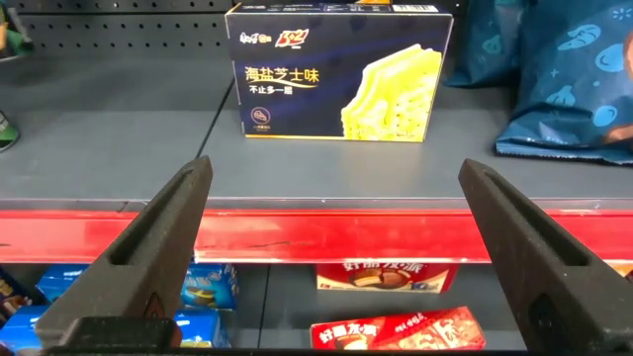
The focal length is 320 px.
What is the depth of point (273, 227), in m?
0.243
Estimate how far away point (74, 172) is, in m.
0.268
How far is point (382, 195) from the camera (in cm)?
25.4
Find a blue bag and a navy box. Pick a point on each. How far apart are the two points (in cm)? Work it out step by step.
Blue bag: pixel (564, 73), depth ≈ 27.0 cm
Navy box: pixel (340, 73), depth ≈ 28.3 cm
Gap in the image plane ≈ 18.8 cm
Depth gap = 28.3 − 27.0 = 1.3 cm
Distance = √(gap in the image plane² + depth gap²) = √(18.8² + 1.3²) = 18.8 cm
